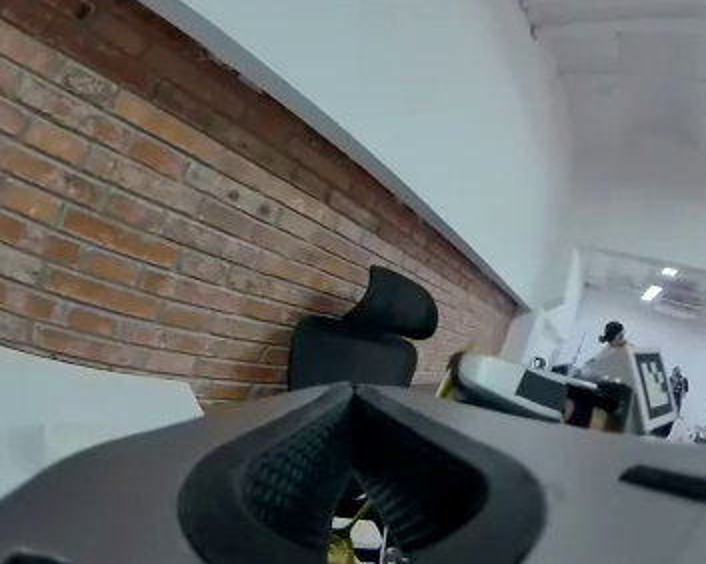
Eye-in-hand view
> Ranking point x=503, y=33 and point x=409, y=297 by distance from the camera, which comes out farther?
point x=503, y=33
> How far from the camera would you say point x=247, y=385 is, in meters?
0.813 m
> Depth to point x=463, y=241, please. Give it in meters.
1.178 m
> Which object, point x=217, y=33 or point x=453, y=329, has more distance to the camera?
point x=453, y=329
